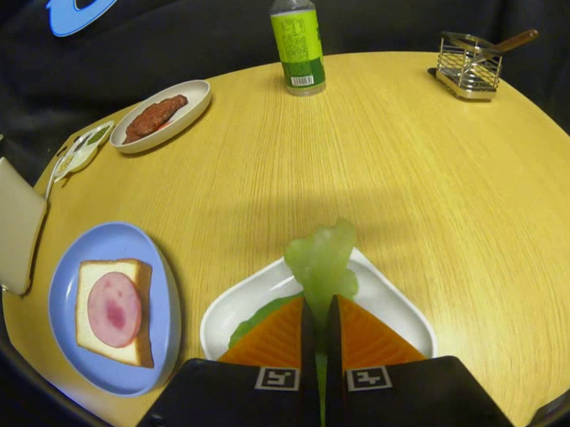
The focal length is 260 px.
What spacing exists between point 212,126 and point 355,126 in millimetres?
206

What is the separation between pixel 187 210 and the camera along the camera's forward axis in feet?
0.83

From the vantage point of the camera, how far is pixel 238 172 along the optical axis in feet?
0.89

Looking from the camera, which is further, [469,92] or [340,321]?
[469,92]

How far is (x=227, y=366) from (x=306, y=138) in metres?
0.27

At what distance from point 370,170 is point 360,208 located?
0.05 metres

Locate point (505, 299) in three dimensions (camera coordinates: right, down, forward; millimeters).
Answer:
(156, 77, 127)

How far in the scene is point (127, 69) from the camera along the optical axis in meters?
0.48

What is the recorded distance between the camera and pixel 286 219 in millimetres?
218

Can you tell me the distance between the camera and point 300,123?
0.30m

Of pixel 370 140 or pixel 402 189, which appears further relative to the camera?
pixel 370 140

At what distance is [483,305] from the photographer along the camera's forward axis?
132 mm

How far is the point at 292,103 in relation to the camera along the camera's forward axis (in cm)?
34.2

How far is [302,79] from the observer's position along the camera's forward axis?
319 mm

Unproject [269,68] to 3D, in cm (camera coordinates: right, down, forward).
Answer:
(-4.4, -34.4, 46.1)

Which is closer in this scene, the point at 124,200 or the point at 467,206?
the point at 467,206

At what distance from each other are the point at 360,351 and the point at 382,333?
0.059 feet
